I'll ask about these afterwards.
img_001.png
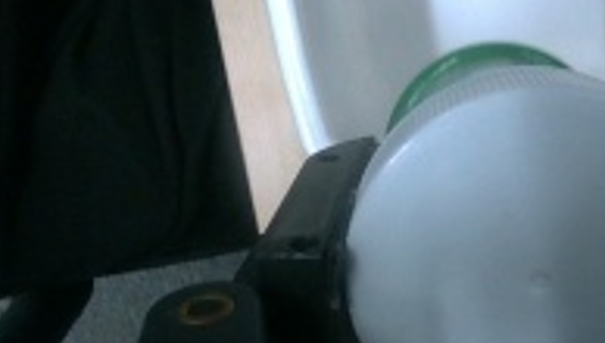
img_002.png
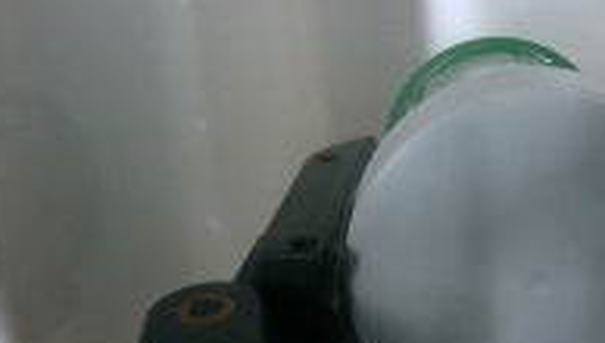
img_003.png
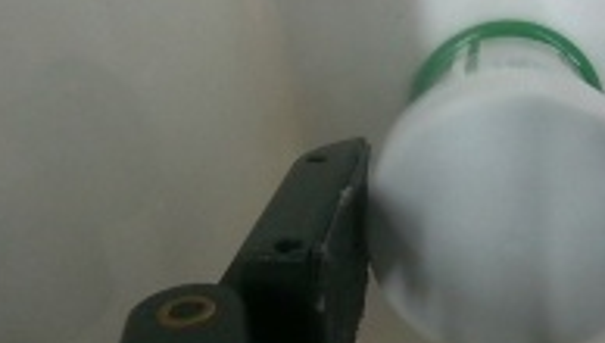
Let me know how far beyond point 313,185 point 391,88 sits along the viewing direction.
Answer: 1.9 inches
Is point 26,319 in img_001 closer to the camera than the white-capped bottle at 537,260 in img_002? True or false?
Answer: false
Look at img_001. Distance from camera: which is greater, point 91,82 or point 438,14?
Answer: point 91,82
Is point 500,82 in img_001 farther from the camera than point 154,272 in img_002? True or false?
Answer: false
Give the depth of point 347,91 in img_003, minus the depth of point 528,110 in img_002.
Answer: 2.7 inches
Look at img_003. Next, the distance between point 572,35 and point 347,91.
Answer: 1.9 inches
